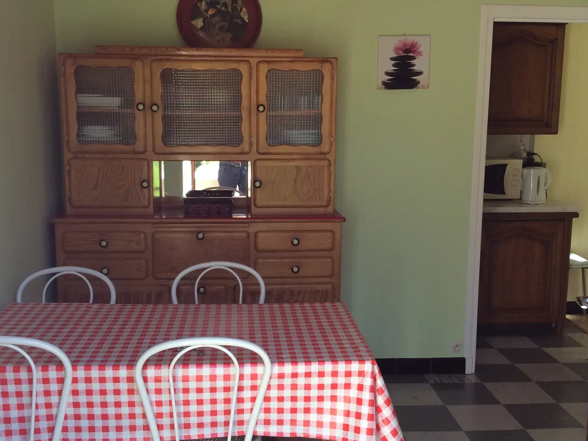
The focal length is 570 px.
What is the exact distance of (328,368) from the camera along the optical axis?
159cm

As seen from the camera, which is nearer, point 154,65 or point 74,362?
point 74,362

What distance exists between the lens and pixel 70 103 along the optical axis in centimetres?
270

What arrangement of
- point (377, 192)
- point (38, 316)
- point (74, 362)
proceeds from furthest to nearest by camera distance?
point (377, 192) > point (38, 316) > point (74, 362)

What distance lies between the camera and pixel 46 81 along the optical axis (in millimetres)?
2831

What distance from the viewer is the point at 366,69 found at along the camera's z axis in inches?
123

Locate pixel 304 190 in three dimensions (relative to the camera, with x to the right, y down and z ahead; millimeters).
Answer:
(50, -151, 2899)

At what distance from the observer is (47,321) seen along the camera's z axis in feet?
6.34

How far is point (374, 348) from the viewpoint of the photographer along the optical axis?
333 cm

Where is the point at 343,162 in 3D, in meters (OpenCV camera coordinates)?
(0.27, -0.32, 3.17)

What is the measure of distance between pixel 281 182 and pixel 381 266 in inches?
32.5

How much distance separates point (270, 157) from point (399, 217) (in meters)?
0.86

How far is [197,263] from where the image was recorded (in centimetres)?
274

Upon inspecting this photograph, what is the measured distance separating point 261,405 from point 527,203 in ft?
9.71

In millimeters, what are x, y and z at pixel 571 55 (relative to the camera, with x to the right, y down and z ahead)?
(1989, -1181, 4132)

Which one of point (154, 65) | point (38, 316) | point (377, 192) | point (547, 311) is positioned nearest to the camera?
point (38, 316)

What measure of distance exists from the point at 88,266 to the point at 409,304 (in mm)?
1786

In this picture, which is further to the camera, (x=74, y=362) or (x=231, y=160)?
(x=231, y=160)

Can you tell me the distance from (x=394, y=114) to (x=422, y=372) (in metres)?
1.51

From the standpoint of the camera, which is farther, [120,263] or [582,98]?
[582,98]

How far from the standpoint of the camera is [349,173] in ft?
10.4

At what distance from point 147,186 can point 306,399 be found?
1.58m

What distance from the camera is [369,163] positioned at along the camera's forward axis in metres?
3.18
